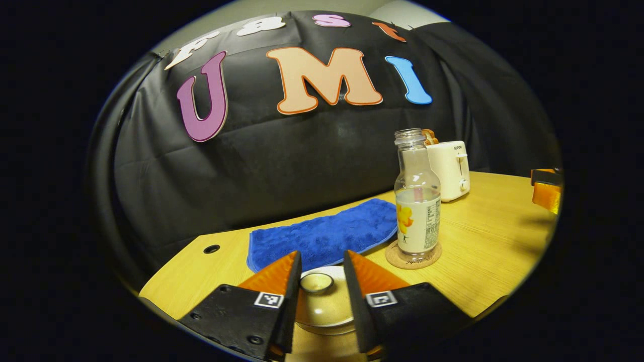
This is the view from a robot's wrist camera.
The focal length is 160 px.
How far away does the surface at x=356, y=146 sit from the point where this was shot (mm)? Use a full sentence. Along the camera's viewing axis, the surface at x=356, y=146 is 466mm out.
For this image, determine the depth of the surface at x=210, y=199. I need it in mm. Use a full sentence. The range from the camera to the surface at x=210, y=199 is 411mm.
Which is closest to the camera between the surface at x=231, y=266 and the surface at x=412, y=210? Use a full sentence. In this photo, of the surface at x=231, y=266 and the surface at x=412, y=210, the one closer to the camera is the surface at x=412, y=210.
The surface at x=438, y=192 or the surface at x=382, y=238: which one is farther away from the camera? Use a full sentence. Between the surface at x=438, y=192 and the surface at x=382, y=238, the one lying at greater depth is the surface at x=382, y=238.
